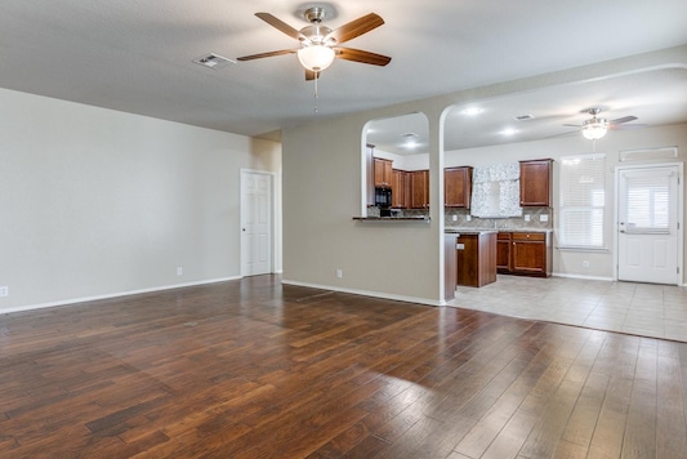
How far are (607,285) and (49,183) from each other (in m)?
8.93

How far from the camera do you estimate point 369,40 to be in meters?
3.60

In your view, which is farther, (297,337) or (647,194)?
(647,194)

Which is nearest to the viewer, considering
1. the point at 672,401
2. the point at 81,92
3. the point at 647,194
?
the point at 672,401

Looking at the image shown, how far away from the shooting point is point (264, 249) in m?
8.26

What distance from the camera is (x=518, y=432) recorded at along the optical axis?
85.5 inches

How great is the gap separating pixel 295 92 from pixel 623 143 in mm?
6278

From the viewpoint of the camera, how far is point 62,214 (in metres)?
5.13

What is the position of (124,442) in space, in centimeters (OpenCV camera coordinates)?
(-115, 111, 197)

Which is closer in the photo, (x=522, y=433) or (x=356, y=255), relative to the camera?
(x=522, y=433)

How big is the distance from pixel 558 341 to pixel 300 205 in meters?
4.33

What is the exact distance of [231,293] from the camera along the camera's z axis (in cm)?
606

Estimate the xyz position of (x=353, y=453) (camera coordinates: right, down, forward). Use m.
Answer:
(0.05, 1.11, 1.94)

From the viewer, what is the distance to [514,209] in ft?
28.2

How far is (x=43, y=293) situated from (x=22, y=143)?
1.96 meters

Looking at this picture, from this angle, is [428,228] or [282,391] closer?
[282,391]

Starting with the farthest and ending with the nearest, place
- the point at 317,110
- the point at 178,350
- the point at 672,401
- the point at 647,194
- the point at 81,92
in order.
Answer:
the point at 647,194 → the point at 317,110 → the point at 81,92 → the point at 178,350 → the point at 672,401

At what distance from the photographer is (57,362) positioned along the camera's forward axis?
3.07 m

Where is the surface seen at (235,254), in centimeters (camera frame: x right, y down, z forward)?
(-213, 49, 752)

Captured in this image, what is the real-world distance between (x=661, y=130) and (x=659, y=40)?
14.5ft

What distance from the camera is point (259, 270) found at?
814 cm

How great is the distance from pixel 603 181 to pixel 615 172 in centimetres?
23

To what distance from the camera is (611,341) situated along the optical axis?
386cm
